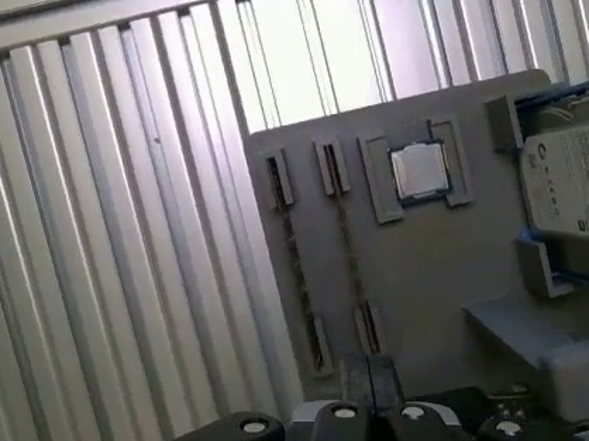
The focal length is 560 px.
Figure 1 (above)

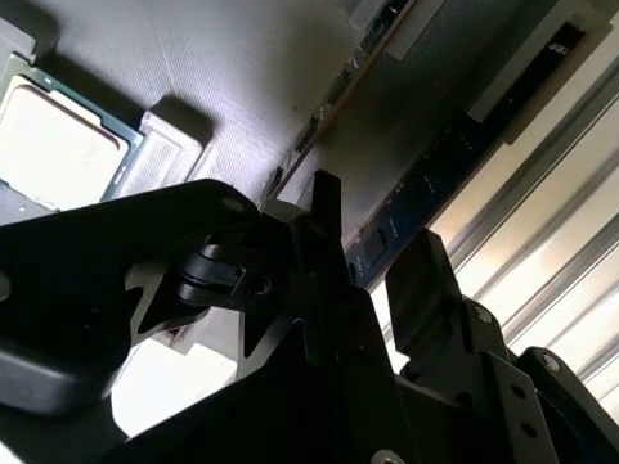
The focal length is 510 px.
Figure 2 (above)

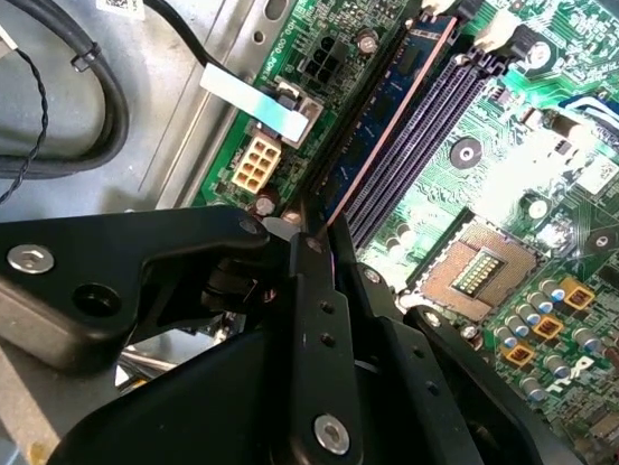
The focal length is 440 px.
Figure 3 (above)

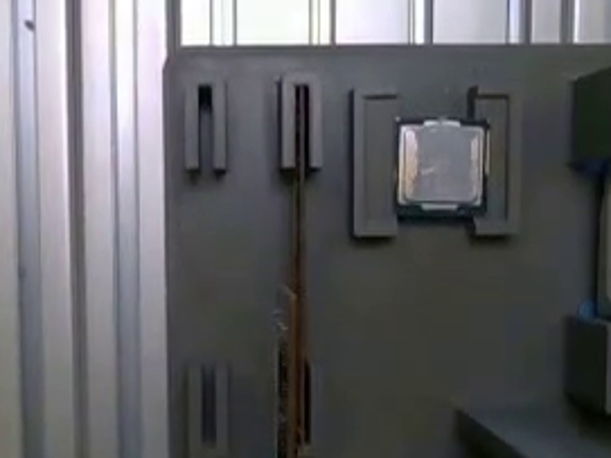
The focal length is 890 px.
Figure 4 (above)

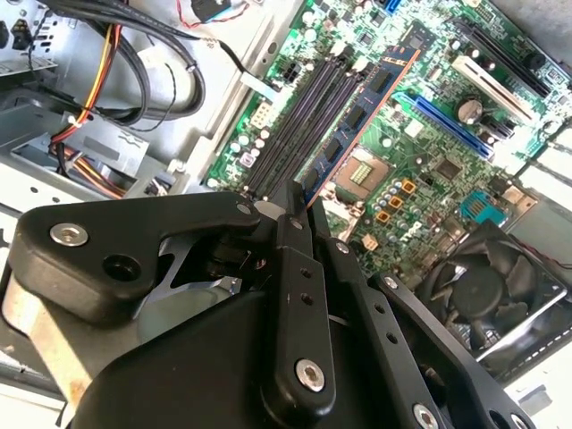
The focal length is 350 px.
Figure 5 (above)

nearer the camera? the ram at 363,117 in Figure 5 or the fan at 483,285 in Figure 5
That would be the ram.
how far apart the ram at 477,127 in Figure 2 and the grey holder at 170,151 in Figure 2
I'd say 8.4 cm.
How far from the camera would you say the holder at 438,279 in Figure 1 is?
About 36.4 cm.
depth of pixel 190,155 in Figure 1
Roughly 36.9 cm.
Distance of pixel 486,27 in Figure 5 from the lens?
It's 26.9 cm away.
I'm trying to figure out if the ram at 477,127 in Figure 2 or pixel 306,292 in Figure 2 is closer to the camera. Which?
That's pixel 306,292 in Figure 2.
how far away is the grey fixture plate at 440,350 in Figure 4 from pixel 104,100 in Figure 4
~16.6 cm
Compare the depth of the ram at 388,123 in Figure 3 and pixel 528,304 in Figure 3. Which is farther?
The more distant is pixel 528,304 in Figure 3.
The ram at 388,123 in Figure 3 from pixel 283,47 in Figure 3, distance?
approx 4.4 cm
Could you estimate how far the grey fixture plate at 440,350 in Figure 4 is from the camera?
35.9 cm, roughly.
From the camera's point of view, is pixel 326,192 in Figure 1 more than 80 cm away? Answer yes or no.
no
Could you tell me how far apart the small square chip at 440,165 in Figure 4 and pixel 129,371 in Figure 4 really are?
14.6 cm or so.
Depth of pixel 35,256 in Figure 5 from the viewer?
Estimated at 6.2 cm.
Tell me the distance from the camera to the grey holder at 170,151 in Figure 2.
It's 14.5 cm away.
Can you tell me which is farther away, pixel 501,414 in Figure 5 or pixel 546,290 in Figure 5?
Pixel 546,290 in Figure 5, by depth.
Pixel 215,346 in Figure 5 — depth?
Depth: 6.8 cm.
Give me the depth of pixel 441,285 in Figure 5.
It's 30.5 cm away.
